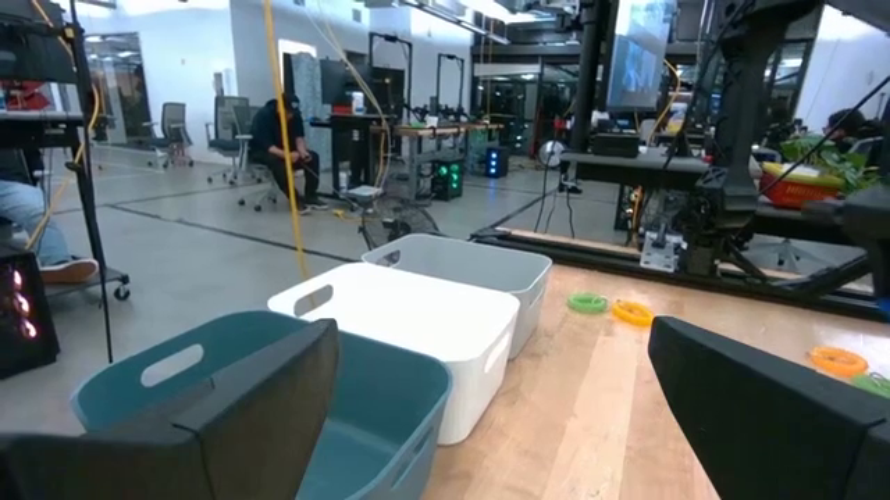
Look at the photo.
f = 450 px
Seen from the gripper's frame, the fingertips reach the teal bin at x=376, y=449 by moving 64mm left, 191mm down and 164mm forward.
In the gripper's forward direction, the gap from the tips to the white bin at x=442, y=318 measures 305mm.
The white bin at x=442, y=318 is positioned to the gripper's left.
